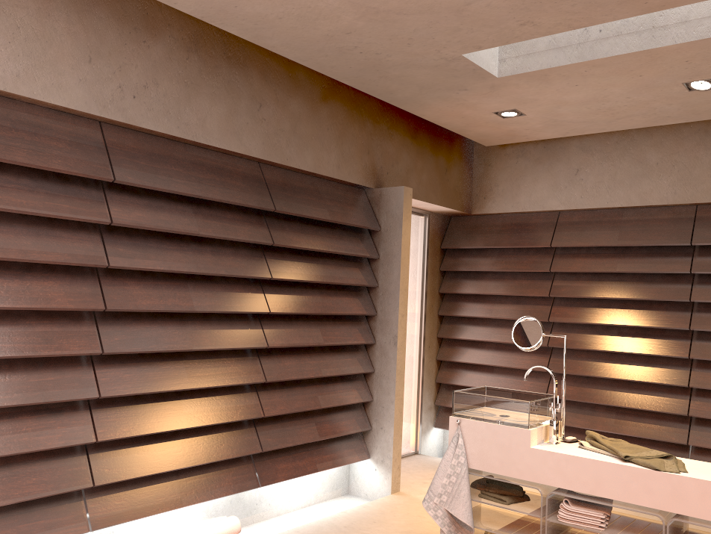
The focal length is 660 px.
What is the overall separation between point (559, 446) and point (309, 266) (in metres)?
1.75

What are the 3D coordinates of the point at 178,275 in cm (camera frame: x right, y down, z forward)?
(-88, 4, 331)

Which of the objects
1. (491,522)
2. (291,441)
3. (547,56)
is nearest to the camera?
(491,522)

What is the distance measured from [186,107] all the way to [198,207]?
19.7 inches

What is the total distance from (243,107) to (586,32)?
184cm

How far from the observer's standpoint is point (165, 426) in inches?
124

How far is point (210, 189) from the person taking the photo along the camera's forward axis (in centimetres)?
337

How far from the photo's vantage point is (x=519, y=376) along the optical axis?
204 inches

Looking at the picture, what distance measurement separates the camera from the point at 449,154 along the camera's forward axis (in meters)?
5.29

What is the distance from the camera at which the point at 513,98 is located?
158 inches

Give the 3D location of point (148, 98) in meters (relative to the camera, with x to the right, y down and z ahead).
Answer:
(-0.98, -0.80, 3.15)

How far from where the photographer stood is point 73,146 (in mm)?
2853

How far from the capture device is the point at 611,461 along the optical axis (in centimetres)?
278

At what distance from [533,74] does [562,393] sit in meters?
1.70

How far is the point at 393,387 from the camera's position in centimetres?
430

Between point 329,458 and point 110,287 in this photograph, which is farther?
point 329,458

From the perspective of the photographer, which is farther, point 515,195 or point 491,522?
point 515,195

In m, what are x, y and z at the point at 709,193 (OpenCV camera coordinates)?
(2.39, -0.50, 4.43)

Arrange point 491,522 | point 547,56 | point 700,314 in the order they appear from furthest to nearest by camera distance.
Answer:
point 700,314 > point 547,56 > point 491,522

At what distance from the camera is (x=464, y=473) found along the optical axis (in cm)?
314

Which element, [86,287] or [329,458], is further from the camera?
[329,458]

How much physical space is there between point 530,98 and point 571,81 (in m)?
0.35

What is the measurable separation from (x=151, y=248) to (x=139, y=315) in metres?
0.32
